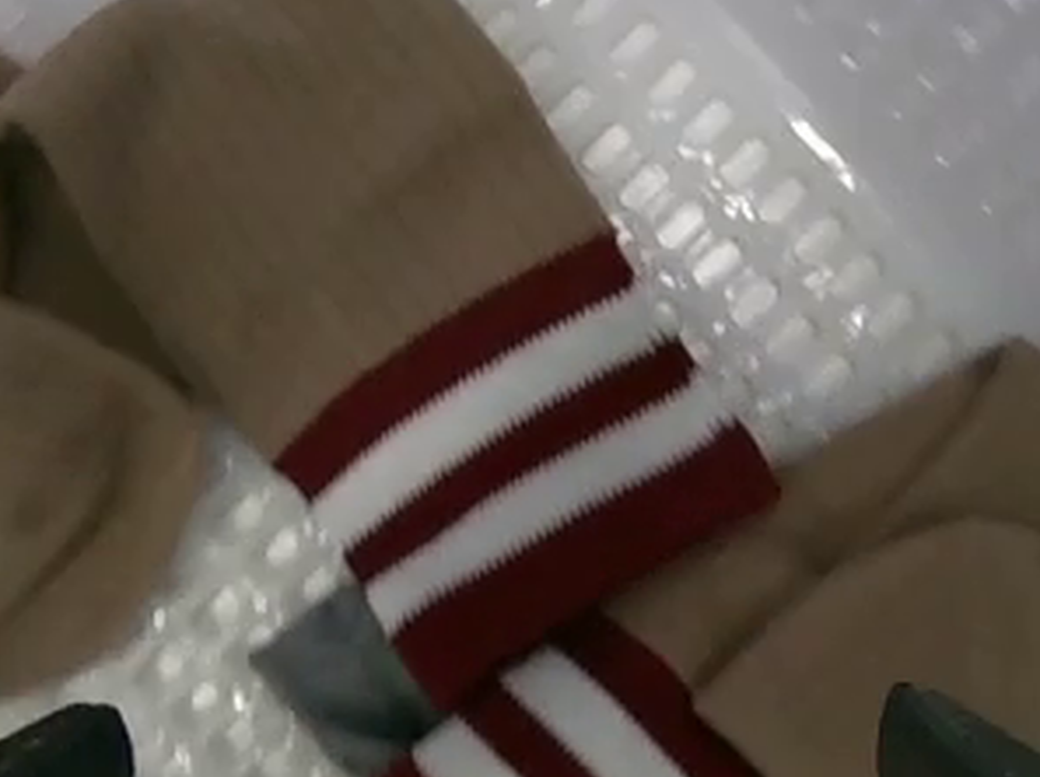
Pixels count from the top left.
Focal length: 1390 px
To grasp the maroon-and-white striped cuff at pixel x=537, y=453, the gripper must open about 6.9 cm.
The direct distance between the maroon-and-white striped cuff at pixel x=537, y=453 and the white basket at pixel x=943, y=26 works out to 9.3 cm.
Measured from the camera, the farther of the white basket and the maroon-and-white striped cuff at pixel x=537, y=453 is the maroon-and-white striped cuff.
